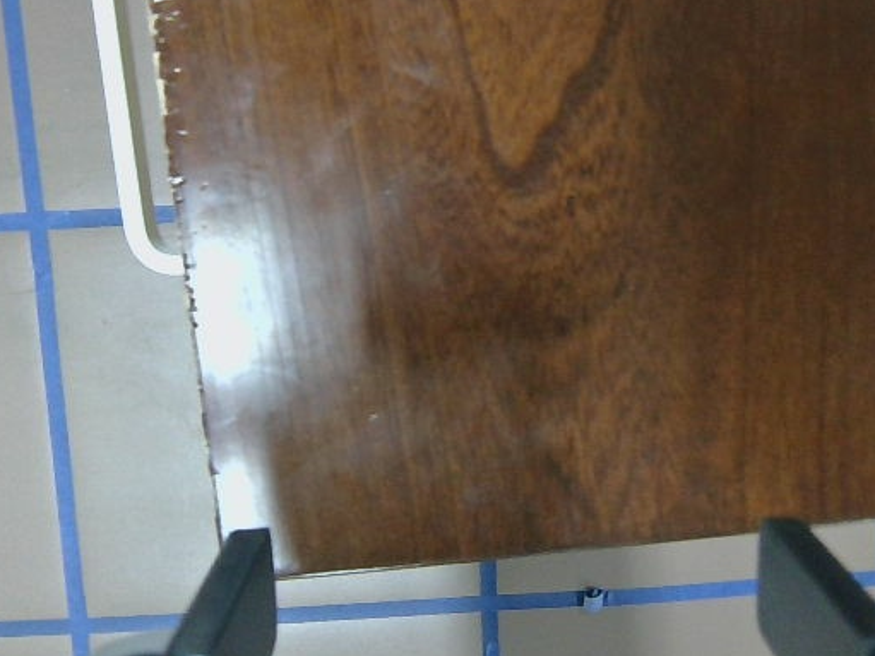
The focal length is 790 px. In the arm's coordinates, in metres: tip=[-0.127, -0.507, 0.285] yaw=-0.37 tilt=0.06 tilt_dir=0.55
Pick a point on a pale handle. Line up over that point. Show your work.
Pale handle: at (108, 65)
Spot straight below the gripper: (482, 429)
Error right in the picture: about -0.125 m
Error up in the picture: about 0.119 m
Picture right, in the arm's axes = (cos(yaw), sin(yaw)) = (cos(-0.37), sin(-0.37)) = (0.932, -0.362)
Picture up, in the arm's axes = (-sin(yaw), cos(yaw)) = (0.362, 0.932)
Move = error right * picture right + error up * picture up = -0.125 * (0.932, -0.362) + 0.119 * (0.362, 0.932) = (-0.073, 0.156) m
Target = tip + move = (-0.127, -0.507) + (-0.073, 0.156) = (-0.200, -0.351) m
Distance to move = sqrt((-0.073)^2 + 0.156^2) = 0.172 m
Lined up to begin with (within 0.02 m)? 0.172 >= 0.02, so no
